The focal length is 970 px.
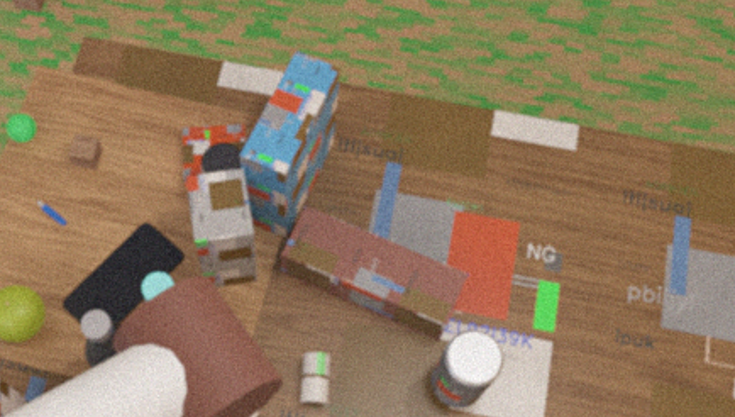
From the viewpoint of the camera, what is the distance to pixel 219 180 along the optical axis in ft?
3.651

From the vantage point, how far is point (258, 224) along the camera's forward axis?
49.73 inches

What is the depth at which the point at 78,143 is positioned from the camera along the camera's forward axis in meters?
1.264

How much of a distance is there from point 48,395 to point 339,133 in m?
0.793

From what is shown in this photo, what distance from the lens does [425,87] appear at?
93.55 inches

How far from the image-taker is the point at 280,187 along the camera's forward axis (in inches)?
44.34

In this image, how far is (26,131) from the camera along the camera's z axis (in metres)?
1.266

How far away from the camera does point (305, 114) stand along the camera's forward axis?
112.0cm

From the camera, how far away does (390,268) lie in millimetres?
1191

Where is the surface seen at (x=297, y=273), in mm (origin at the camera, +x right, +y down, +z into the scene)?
(-90, 83, 1226)

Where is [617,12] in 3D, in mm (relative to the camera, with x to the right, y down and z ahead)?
(614, -482, 2500)

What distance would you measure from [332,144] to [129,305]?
1.150 ft

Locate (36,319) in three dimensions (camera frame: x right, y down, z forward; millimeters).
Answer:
(-406, 136, 1148)

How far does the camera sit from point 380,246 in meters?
1.201
